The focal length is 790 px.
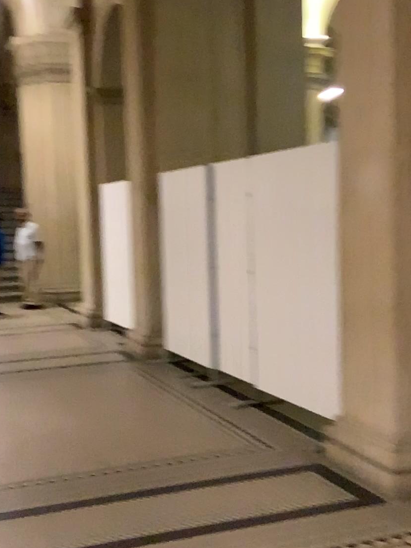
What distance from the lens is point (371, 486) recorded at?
4.20 metres

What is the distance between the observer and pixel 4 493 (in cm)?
427

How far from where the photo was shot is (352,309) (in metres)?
4.46

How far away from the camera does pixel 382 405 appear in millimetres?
4349

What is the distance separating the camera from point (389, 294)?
426cm

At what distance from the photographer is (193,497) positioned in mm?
4199

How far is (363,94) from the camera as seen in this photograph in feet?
14.0

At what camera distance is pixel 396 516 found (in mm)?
3905

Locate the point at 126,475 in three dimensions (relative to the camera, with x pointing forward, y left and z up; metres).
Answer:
(4.54, 0.46, -1.17)

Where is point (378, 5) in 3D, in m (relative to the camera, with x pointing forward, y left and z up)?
(4.15, -0.90, 1.40)

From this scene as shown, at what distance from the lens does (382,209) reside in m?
4.25
